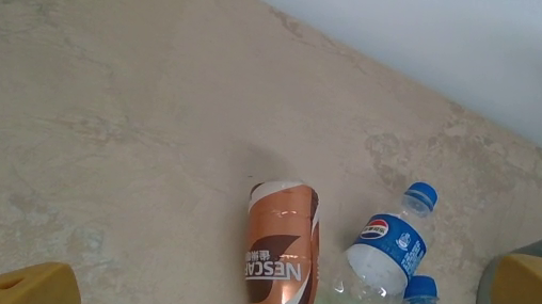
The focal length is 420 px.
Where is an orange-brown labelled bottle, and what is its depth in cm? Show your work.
Pixel: (283, 250)
Edges: (246, 282), (317, 282)
Size in pixels = 317 - 246 = 71 px
Physical size ≈ 5.3 cm
Distance from the camera = focal length × physical size / size in pixels = 420 × 5.3 / 71 = 31.4 cm
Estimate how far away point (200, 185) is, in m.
0.368
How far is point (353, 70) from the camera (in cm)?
54.3
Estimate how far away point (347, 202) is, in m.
0.429
